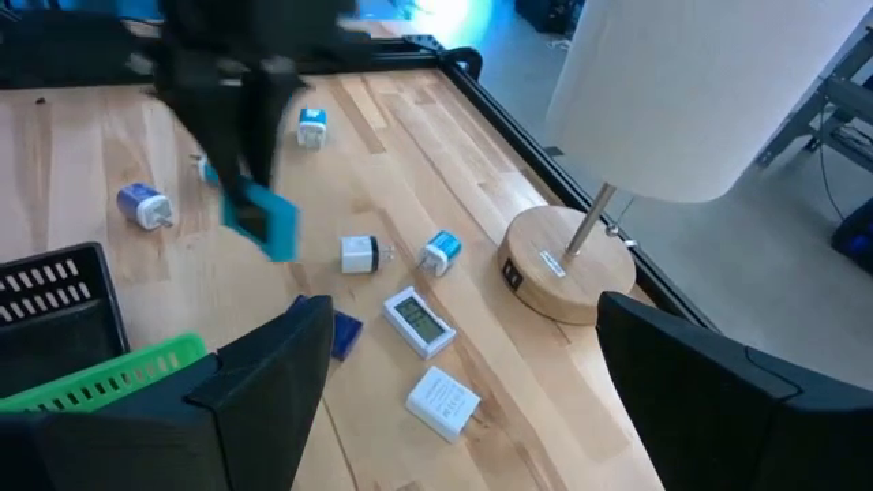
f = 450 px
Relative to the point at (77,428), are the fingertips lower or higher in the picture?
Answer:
In the picture, the fingertips appear higher than the point at (77,428).
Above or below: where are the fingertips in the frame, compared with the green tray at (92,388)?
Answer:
In the frame, the fingertips are above the green tray at (92,388).
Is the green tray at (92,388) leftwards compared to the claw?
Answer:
yes
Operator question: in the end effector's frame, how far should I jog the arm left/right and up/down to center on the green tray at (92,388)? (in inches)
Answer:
In the tool frame, pointing the fingers straight at the green tray at (92,388) calls for a shift of 8.8 inches to the left and 4.9 inches down.
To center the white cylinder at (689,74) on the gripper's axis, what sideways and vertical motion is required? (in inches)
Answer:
Shift 5.4 inches to the right and 2.3 inches up.
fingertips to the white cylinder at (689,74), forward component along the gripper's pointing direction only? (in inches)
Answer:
7.1 inches or so.
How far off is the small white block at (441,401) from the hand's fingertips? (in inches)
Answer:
9.8 inches from the fingertips.
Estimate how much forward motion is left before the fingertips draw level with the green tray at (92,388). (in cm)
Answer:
12.9 centimetres ahead.
